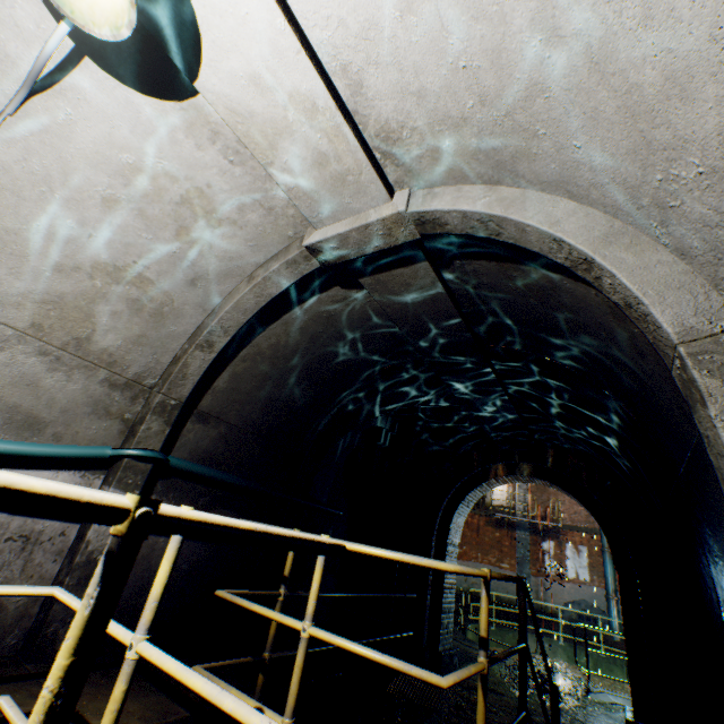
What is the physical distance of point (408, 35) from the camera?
6.30ft

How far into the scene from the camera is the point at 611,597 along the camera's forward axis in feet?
55.0

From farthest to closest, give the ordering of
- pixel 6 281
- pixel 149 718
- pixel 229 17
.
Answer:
1. pixel 6 281
2. pixel 149 718
3. pixel 229 17

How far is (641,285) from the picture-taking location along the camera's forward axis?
5.39ft

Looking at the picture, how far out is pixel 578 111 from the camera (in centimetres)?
160

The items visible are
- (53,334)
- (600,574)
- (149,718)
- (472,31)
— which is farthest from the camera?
(600,574)

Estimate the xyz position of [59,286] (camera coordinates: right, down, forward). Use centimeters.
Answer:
(-253, -63, 302)

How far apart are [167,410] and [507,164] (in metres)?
3.61

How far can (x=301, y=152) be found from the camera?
272cm

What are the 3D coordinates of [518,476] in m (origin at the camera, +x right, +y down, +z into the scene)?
(3.55, 2.60, 8.21)

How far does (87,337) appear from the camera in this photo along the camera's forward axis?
128 inches

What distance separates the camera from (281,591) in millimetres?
3238

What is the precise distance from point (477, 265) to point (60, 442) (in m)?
4.04

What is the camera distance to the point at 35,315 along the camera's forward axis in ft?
9.71

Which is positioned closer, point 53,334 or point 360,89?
point 360,89

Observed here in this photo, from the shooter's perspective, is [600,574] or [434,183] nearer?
[434,183]

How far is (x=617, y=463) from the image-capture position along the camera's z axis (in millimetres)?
5516

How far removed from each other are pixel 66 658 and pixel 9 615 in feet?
11.3

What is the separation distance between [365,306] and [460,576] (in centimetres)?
1933

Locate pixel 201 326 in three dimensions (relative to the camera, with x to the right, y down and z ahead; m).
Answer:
(-1.68, -0.37, 3.80)

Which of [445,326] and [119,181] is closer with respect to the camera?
[119,181]

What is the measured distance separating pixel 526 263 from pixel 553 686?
4.76 metres

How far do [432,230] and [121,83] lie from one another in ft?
7.95
